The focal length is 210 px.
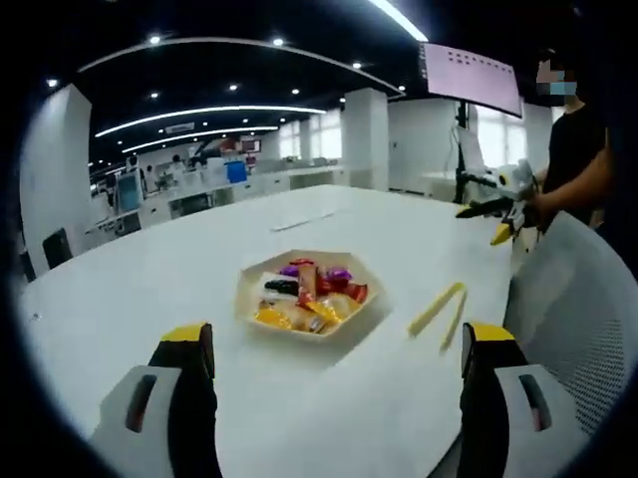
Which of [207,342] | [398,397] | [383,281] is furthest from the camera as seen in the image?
[383,281]

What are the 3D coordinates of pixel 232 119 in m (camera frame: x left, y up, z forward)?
(3.050, 3.598, 5.153)

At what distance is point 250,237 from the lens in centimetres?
56.7

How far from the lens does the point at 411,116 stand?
14.405 ft

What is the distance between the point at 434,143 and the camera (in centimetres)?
422.2

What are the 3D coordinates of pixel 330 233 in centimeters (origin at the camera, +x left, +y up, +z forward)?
(0.7, 1.0, 57.9)

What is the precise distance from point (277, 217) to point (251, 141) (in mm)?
5320

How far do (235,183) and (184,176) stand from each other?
65.4 cm

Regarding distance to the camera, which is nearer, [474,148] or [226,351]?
[226,351]

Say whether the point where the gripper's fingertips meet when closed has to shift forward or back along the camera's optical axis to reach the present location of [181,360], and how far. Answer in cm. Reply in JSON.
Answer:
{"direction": "back", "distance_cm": 6.6}

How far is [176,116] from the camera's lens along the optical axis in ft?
12.254

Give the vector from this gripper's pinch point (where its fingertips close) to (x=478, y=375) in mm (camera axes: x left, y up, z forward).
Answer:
(-61, -6, -69)

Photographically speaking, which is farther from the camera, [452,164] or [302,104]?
[302,104]

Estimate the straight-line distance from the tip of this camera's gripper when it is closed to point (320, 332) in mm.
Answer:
129

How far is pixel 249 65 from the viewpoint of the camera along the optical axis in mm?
2743

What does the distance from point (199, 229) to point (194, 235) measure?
6.1cm

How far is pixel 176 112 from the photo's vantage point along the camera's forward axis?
10.832ft

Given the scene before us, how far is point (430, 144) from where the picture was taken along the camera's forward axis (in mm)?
4292

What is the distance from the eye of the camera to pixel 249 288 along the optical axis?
1.036 feet

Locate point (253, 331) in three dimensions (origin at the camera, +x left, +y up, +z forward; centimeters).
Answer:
(10.5, -12.4, 24.5)

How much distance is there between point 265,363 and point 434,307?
242mm

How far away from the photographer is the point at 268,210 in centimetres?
85.3

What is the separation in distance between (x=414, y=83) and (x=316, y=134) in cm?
333.0

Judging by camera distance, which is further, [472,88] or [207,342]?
[472,88]

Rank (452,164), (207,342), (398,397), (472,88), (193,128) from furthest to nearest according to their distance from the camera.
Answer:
(193,128) → (452,164) → (472,88) → (398,397) → (207,342)

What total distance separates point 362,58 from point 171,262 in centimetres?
417.4

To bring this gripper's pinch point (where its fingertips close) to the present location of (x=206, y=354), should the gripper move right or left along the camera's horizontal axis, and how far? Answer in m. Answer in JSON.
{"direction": "left", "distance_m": 0.059}
